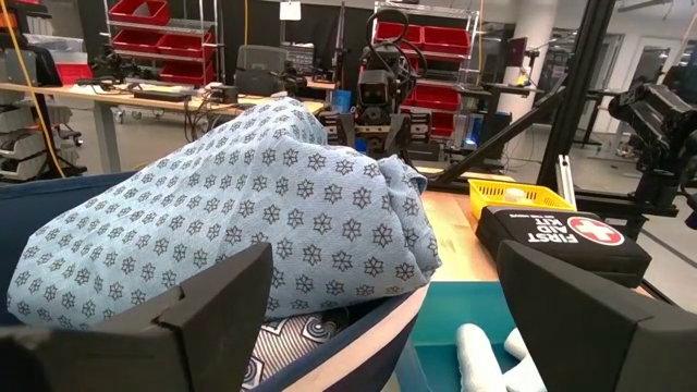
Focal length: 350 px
The left-right offset of the teal bin at [461, 303] with respect to the end effector is 9cm to the right.
Seen from the gripper's frame, the fingertips reach the small white roll at [480, 370] by moving 9cm to the right, 17cm down and 12cm forward.
Only counting the approach direction, the teal bin at [461, 303] is forward of the fingertip plane by 18cm.
